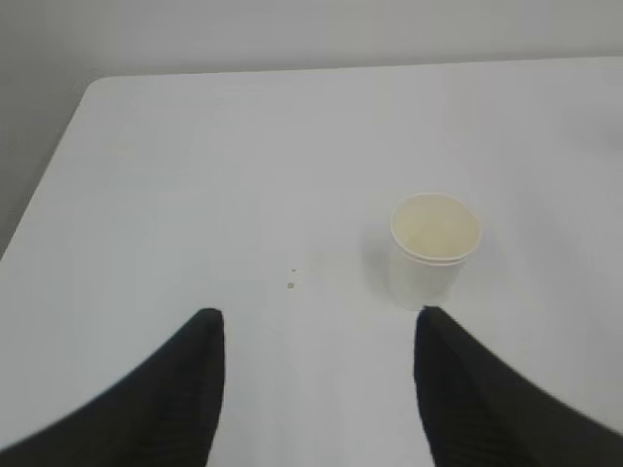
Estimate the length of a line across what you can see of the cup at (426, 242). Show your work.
Actual size ≈ 10.1 cm
Edges: (394, 296), (454, 198)
Apparent size = √((454 − 394)² + (296 − 198)²) = 115 px
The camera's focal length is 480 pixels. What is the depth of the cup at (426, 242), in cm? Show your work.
Distance = focal length × actual size ÷ apparent size = 480 × 10.1 ÷ 115 = 42.2 cm
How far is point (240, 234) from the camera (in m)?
0.491
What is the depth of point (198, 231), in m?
0.496
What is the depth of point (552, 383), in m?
0.379
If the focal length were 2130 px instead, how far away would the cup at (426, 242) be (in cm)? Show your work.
Distance = focal length × actual size ÷ apparent size = 2130 × 10.1 ÷ 115 = 187.1 cm
